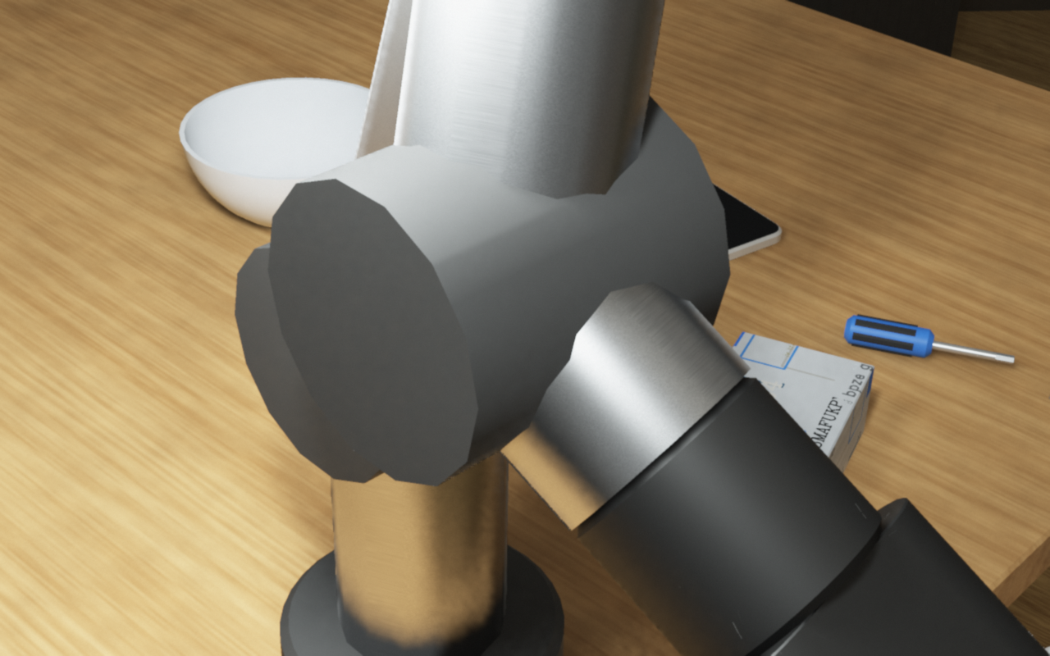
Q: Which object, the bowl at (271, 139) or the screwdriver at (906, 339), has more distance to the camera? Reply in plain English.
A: The bowl is deeper.
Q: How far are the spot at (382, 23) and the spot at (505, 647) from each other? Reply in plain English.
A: 28.5 in
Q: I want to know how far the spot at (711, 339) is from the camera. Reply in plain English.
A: Roughly 18.7 in.
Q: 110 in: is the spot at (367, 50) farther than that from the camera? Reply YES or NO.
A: NO
